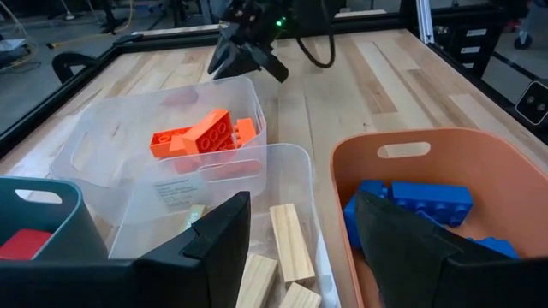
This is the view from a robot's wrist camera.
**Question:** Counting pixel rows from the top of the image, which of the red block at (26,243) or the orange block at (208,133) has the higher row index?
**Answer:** The red block

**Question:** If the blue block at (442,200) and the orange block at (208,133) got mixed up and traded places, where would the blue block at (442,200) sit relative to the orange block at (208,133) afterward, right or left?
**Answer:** Left

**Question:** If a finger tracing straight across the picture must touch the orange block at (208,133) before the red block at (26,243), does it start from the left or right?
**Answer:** Right

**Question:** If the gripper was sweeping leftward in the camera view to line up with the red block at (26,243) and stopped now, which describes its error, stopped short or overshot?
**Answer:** Stopped short

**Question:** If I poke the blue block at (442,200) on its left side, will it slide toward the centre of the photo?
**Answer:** No

